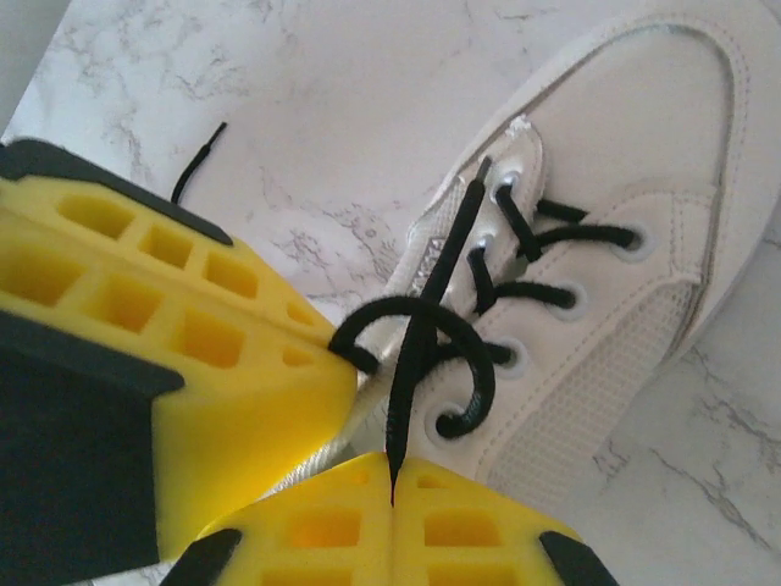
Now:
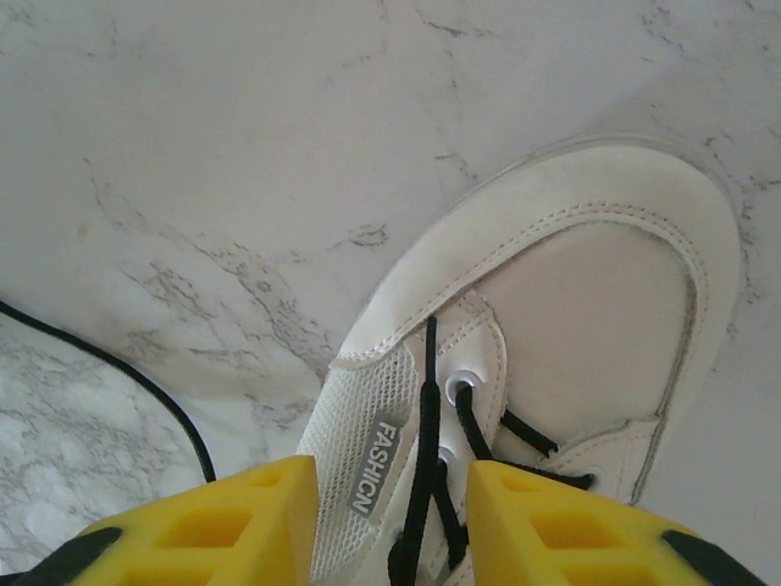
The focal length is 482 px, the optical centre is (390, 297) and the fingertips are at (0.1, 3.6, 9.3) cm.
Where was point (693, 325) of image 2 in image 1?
[734, 89]
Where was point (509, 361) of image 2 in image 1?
[546, 156]
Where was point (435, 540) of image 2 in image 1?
[465, 294]
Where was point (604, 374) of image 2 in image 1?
[641, 149]
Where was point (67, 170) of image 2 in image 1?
[249, 177]
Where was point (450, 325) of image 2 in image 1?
[497, 147]
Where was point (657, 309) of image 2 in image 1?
[690, 85]
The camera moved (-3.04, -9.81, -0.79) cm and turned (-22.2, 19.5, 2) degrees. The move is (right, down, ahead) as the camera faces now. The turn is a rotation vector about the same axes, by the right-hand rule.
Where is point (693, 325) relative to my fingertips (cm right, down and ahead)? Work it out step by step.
Same point in image 1: (734, 89)
Lens distortion: small
Without the rotation = (734, 89) rotated by (22.2, -19.5, -2) degrees = (573, -133)
Parallax in y = -133 - 325 = -458 px
Pixels from centre = -133 - 297 = -430 px
Depth = (focal length · move down - pixels from centre · move ahead) / parallax = (482 · (-9.81) - (-430) · (-0.79)) / (-458) = (-4728.42 - 339.7) / (-458) = -5068.12 / (-458) = 11.1 cm
Right of the camera = (x - centre x) · depth / focal length = (693 - 390) · 11.1 / 482 = 7.0 cm
Down from the camera = (y - centre y) · depth / focal length = (325 - 297) · 11.1 / 482 = 0.6 cm
Offset = (right, down, depth) - fingertips = (7.0, 0.6, 11.1) - (0.1, 3.6, 9.3) = (6.9, -3.0, 1.8) cm
If I closed now, would that point be between the fingertips? no
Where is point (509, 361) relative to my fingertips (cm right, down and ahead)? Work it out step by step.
Same point in image 1: (546, 156)
Lens distortion: small
Without the rotation = (546, 156) rotated by (22.2, -19.5, -2) degrees = (380, -76)
Parallax in y = -76 - 361 = -437 px
Pixels from centre = -76 - 297 = -373 px
Depth = (focal length · move down - pixels from centre · move ahead) / parallax = (482 · (-9.81) - (-373) · (-0.79)) / (-437) = (-4728.42 - 294.67) / (-437) = -5023.09 / (-437) = 11.5 cm
Right of the camera = (x - centre x) · depth / focal length = (509 - 390) · 11.5 / 482 = 2.8 cm
Down from the camera = (y - centre y) · depth / focal length = (361 - 297) · 11.5 / 482 = 1.5 cm
Offset = (right, down, depth) - fingertips = (2.8, 1.5, 11.5) - (0.1, 3.6, 9.3) = (2.7, -2.1, 2.2) cm
If I closed now, would that point be between the fingertips? no
